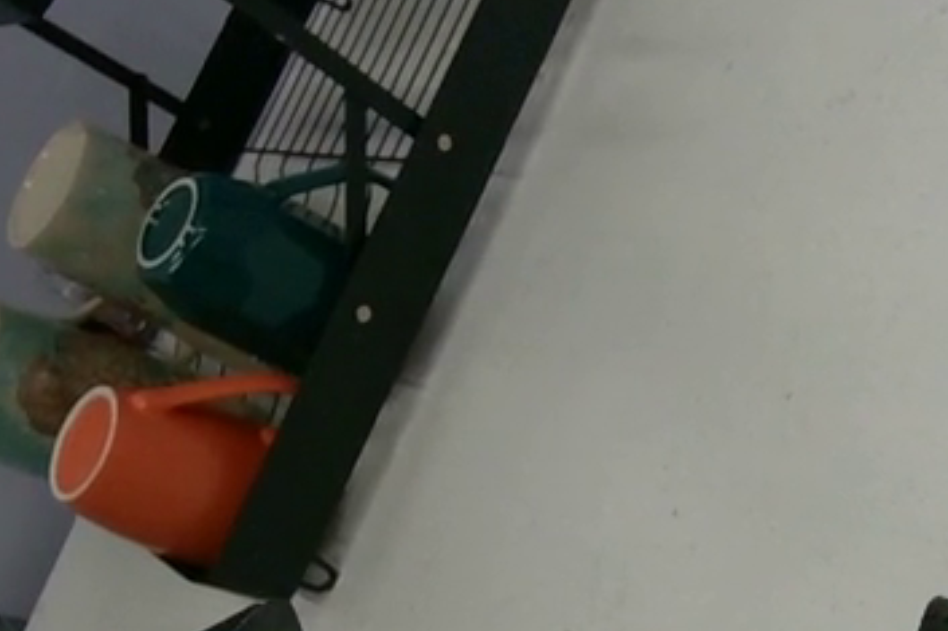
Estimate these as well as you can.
- If a marble started at the dark teal mug and rolled straight toward the right edge of the photo, would it cross the photo's centre line?
- yes
- As the camera sees it, are both 'the gripper isn't right of the orange cup' and 'the orange cup isn't left of the gripper' true?
- no
